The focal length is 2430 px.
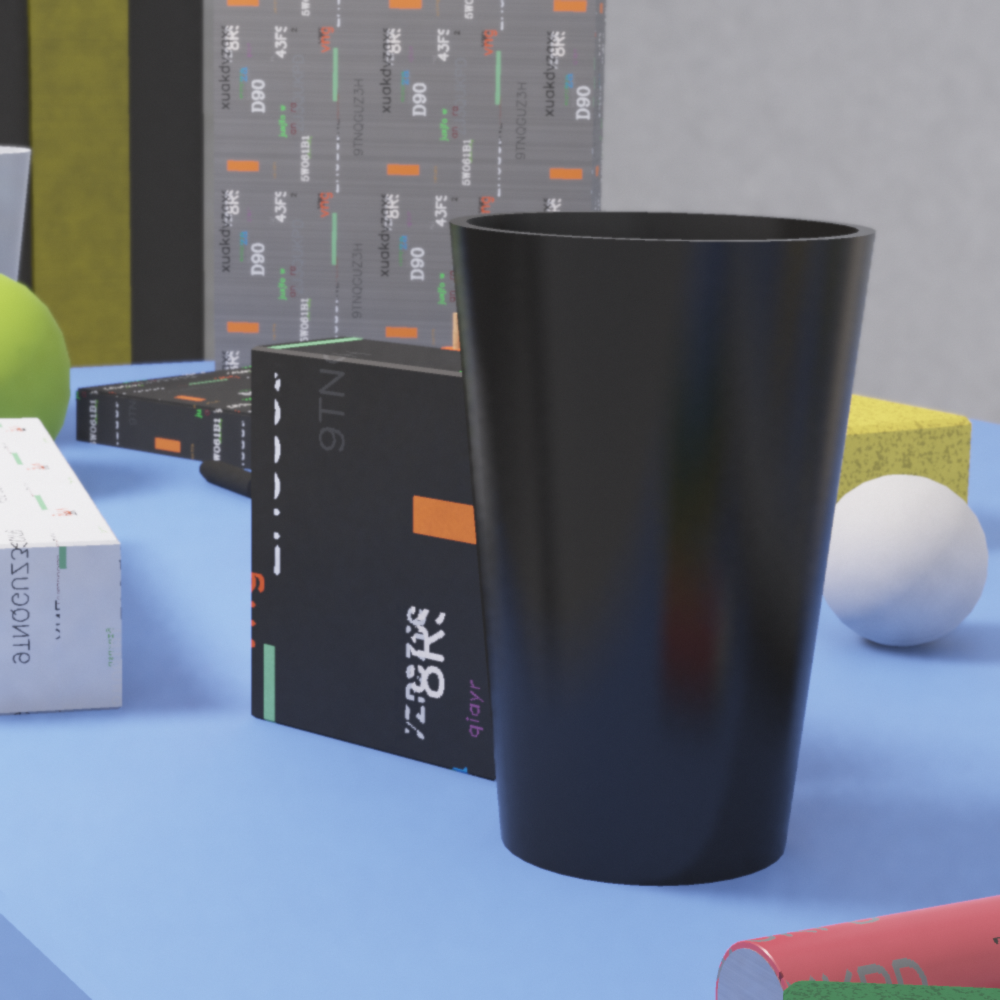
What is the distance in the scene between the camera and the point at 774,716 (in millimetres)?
431

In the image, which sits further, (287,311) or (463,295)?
(287,311)

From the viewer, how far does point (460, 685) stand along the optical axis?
1.615ft

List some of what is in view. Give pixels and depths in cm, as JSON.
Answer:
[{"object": "plug", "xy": [227, 477], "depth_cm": 80.0}, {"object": "box", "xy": [367, 551], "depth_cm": 50.4}]

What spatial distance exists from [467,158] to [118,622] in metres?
0.54

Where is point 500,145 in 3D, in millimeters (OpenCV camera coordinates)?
(0, -151, 1034)

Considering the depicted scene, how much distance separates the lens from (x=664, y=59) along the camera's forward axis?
355.7 cm

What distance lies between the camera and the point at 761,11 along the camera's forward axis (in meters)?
3.45

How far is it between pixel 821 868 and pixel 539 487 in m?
0.09

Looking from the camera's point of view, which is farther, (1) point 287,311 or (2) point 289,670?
(1) point 287,311

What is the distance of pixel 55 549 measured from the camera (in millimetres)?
528

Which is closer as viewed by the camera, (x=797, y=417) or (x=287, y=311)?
(x=797, y=417)

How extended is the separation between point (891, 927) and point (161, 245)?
382.6 centimetres

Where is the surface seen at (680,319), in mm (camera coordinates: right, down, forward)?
(30, -30, 402)

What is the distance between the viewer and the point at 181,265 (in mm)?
4138

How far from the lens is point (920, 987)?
310mm

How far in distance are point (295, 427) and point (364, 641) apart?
1.87 inches

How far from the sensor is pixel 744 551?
41.7 centimetres
